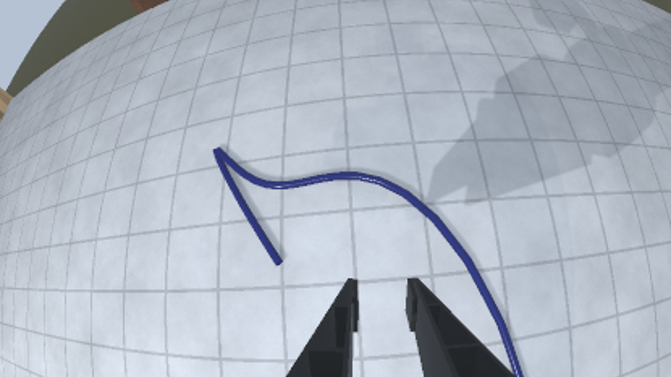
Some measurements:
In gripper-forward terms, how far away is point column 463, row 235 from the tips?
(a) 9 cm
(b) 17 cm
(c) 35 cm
a
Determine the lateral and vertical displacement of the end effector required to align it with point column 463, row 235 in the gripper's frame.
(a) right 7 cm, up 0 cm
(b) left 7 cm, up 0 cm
a
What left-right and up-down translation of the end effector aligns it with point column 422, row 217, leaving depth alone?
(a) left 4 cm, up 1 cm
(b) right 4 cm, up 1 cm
b
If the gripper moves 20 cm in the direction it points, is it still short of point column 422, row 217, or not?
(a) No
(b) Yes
a
